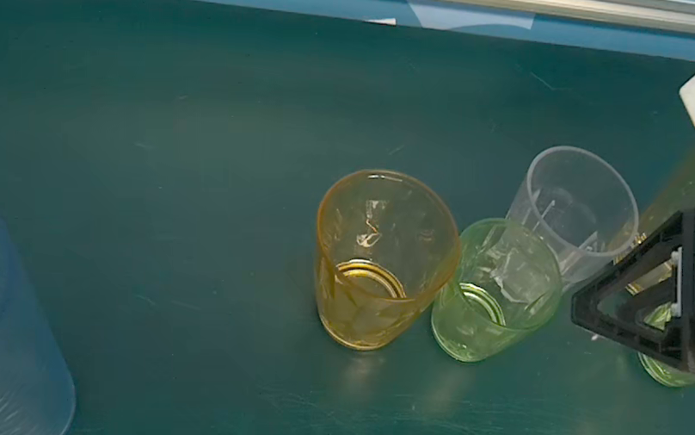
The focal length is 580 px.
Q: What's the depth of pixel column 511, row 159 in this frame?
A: About 49.5 centimetres.
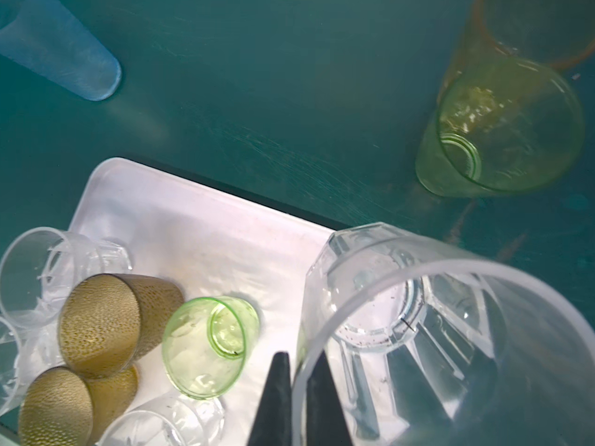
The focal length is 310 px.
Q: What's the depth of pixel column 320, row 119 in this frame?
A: About 35.7 centimetres.
